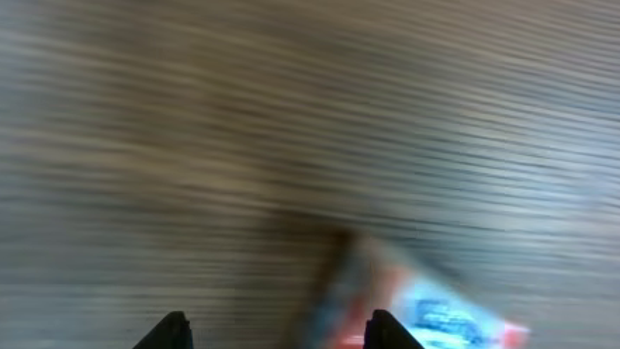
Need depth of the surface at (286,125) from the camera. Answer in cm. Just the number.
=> 13.2
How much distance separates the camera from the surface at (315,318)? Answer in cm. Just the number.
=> 14.4
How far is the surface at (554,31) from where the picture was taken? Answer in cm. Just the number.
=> 15.4
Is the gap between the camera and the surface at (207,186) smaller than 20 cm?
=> Yes.
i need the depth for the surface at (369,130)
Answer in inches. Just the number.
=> 5.5
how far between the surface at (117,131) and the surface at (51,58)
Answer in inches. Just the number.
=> 0.9
